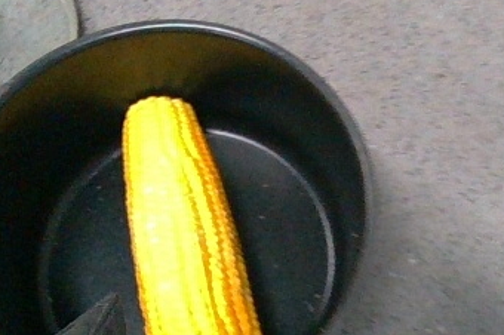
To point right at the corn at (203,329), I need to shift 0.05 m left and 0.10 m down.
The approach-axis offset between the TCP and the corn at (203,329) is 0.10 m.
